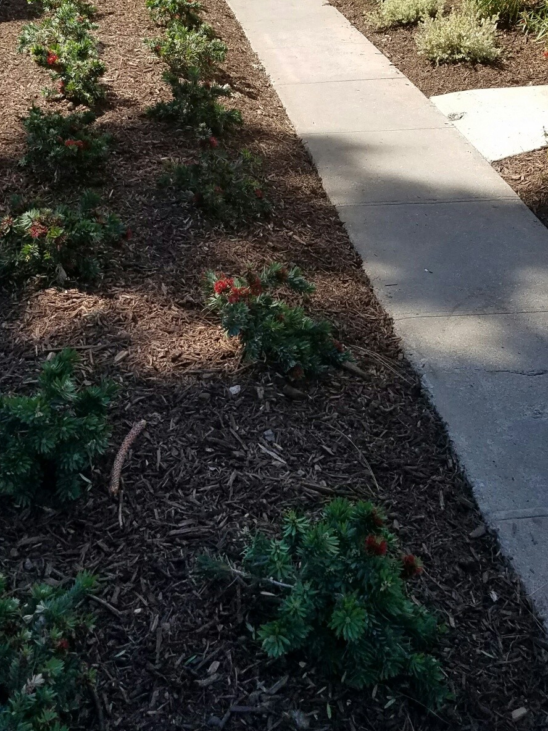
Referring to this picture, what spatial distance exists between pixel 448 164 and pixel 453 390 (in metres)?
2.17

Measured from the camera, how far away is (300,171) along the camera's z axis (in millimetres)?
4855

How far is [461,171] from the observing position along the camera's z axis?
487cm

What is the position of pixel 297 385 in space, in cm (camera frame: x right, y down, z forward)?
(8, 6, 304)

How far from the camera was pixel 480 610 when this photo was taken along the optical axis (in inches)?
92.3

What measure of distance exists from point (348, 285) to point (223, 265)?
492 millimetres

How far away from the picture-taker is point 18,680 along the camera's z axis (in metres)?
1.93

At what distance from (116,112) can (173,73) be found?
50cm

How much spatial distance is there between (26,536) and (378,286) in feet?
5.95

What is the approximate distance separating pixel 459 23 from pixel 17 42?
125 inches

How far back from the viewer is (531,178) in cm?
471

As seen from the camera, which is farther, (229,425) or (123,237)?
(123,237)

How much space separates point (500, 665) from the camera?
2.20 meters

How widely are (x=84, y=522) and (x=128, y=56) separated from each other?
469 cm

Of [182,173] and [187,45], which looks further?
[187,45]

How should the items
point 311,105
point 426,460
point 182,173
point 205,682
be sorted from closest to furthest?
point 205,682 < point 426,460 < point 182,173 < point 311,105

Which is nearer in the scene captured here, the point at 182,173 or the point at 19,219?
the point at 19,219

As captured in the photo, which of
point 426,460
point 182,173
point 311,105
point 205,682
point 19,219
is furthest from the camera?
point 311,105

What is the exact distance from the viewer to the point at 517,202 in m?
4.50

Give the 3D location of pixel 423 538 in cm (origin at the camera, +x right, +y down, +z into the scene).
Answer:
(39, 44, 254)

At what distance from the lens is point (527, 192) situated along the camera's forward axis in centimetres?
460

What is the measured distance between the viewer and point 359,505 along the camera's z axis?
221 centimetres

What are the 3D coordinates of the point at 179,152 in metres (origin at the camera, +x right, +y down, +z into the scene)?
(-0.48, -1.08, 4.82)
